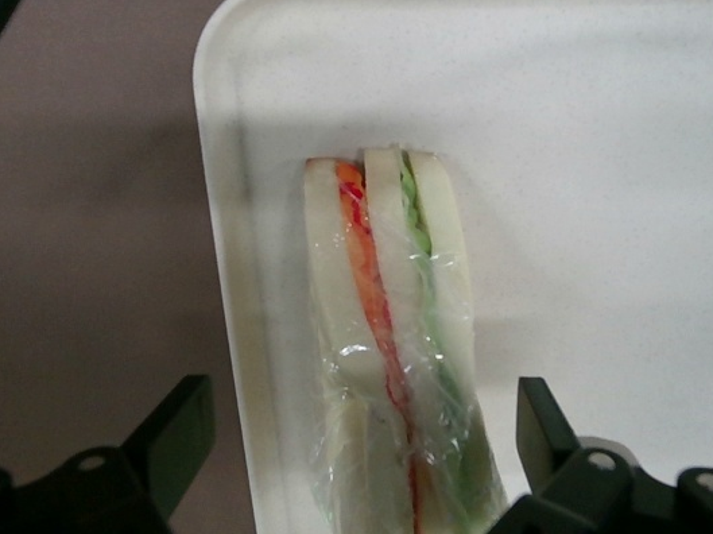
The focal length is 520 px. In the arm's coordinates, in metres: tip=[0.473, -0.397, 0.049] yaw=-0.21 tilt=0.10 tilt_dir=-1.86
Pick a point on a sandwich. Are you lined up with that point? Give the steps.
Sandwich: pixel (398, 339)
Going straight down, the gripper lands at: (369, 384)
Gap right in the picture ~ 0.010 m
Gap up in the picture ~ 0.020 m
Picture right, in the arm's axes = (cos(yaw), sin(yaw)) = (cos(-0.21), sin(-0.21)) = (0.978, -0.208)
Picture up, in the arm's axes = (-sin(yaw), cos(yaw)) = (0.208, 0.978)
Move = gap right * picture right + gap up * picture up = 0.010 * (0.978, -0.208) + 0.020 * (0.208, 0.978) = (0.014, 0.017) m
Target = tip + move = (0.473, -0.397) + (0.014, 0.017) = (0.487, -0.380) m
Length of the move = sqrt(0.014**2 + 0.017**2) = 0.022 m
Lined up (within 0.02 m)? 0.022 >= 0.02, so no
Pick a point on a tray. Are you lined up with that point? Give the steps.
Tray: pixel (646, 130)
Going straight down, the gripper lands at: (369, 384)
Gap right in the picture ~ 0.098 m
Gap up in the picture ~ 0.074 m
Picture right, in the arm's axes = (cos(yaw), sin(yaw)) = (cos(-0.21), sin(-0.21)) = (0.978, -0.208)
Picture up, in the arm's axes = (-sin(yaw), cos(yaw)) = (0.208, 0.978)
Move = gap right * picture right + gap up * picture up = 0.098 * (0.978, -0.208) + 0.074 * (0.208, 0.978) = (0.111, 0.052) m
Target = tip + move = (0.473, -0.397) + (0.111, 0.052) = (0.584, -0.345) m
Length of the move = sqrt(0.111**2 + 0.052**2) = 0.123 m
Lined up (within 0.02 m)? 0.123 >= 0.02, so no
